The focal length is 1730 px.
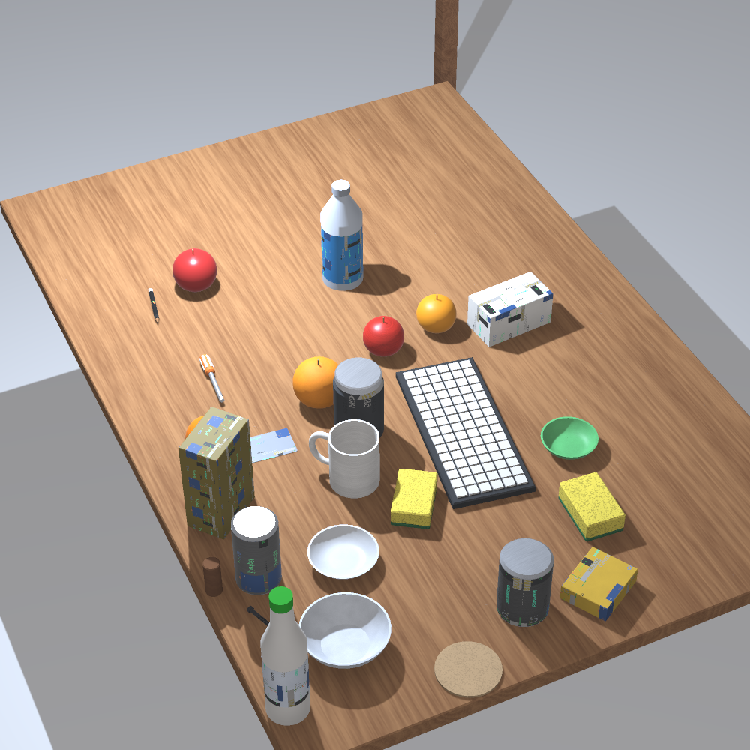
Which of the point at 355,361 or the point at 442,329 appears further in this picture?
the point at 442,329

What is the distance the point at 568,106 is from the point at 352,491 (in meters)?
2.28

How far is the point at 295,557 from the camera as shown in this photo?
250.2cm

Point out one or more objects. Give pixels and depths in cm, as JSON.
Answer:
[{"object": "can", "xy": [256, 550], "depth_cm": 238.1}, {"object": "cylinder", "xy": [212, 577], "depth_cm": 241.8}]

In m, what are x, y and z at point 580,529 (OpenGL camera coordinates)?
(0.301, -0.227, -2.527)

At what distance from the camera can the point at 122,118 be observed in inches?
180.14

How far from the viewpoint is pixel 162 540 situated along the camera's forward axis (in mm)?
3486

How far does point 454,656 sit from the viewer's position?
236.5 cm

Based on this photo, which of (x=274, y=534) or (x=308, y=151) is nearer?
(x=274, y=534)

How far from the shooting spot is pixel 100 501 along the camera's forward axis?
3.56 metres

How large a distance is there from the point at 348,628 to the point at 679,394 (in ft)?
2.32

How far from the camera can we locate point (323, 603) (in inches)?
94.52

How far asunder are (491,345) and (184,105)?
80.01 inches

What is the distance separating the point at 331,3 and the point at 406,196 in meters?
2.02

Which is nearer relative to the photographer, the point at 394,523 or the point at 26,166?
the point at 394,523

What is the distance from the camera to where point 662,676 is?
3234 mm

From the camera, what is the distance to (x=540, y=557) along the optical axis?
2.36 metres

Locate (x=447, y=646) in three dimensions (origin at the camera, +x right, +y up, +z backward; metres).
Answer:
(0.100, -0.374, -2.378)
